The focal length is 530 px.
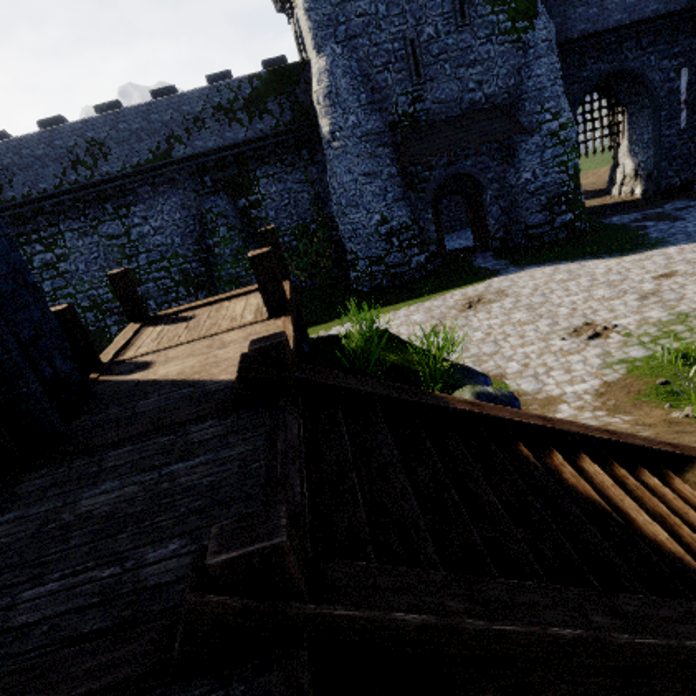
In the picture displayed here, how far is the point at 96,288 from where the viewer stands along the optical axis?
93.9 ft

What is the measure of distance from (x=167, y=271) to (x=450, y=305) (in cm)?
1614

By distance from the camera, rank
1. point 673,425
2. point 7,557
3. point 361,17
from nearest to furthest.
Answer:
point 7,557, point 673,425, point 361,17

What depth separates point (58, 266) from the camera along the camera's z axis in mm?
28119

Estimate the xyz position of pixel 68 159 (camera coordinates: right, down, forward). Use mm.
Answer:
(-12849, -8572, 26255)

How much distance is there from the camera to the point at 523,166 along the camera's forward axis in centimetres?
2531

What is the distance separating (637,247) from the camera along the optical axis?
21.3 metres

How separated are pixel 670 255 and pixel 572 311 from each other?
5.57 metres

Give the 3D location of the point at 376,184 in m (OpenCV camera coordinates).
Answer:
(1.35, -7.24, 24.59)

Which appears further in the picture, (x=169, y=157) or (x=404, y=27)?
(x=169, y=157)

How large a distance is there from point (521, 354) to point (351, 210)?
43.7ft

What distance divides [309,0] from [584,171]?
3359 cm

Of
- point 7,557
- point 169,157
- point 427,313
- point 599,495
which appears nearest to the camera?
point 7,557

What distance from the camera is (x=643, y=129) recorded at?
30.3 m

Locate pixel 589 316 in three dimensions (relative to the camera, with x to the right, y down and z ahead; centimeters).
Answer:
(711, -87, 1530)

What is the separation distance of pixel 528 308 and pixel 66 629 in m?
16.4

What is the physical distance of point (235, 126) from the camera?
26.5 metres

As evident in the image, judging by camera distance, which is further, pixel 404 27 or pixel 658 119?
pixel 658 119

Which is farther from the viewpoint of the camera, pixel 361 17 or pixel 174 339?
pixel 361 17

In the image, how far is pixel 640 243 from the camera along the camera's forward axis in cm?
2168

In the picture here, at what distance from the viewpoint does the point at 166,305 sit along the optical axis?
95.9 ft

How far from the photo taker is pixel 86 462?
5.07 meters

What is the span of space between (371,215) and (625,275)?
11.4 meters
